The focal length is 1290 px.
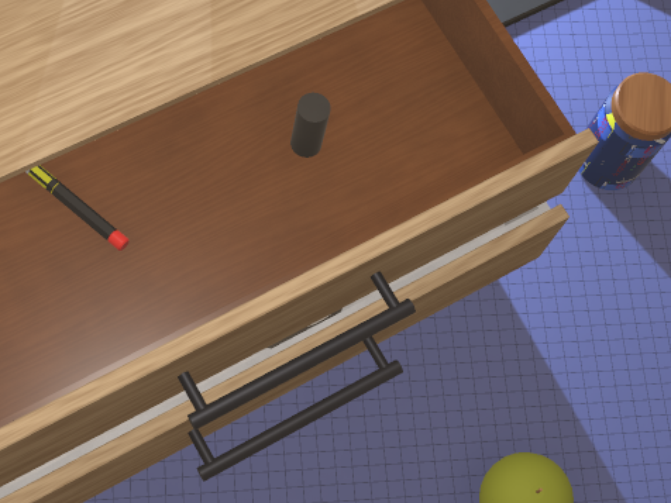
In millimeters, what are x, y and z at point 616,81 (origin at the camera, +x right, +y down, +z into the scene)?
(269, -163, 1227)

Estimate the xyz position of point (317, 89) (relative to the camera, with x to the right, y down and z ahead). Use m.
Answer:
(-0.013, -0.120, 0.951)

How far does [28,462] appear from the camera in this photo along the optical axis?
0.81 metres

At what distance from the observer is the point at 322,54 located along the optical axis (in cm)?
96.2

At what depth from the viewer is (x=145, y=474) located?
3.429 feet

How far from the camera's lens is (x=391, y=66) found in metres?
0.96

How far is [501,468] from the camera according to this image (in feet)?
3.36

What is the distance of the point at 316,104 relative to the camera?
0.88 metres

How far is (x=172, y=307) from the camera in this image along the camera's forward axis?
0.88m

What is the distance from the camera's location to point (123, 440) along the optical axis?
0.86 metres

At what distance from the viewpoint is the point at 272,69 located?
95.2cm

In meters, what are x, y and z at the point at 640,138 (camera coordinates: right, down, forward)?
(0.258, -0.095, 1.084)
